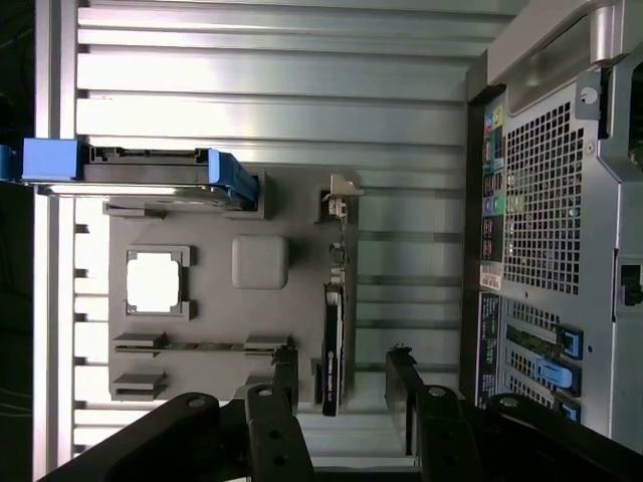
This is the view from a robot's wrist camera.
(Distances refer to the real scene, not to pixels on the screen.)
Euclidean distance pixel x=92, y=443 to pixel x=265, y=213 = 26.9 cm
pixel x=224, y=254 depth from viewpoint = 34.9 cm
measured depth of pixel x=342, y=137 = 35.4 cm
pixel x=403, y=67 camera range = 35.2 cm
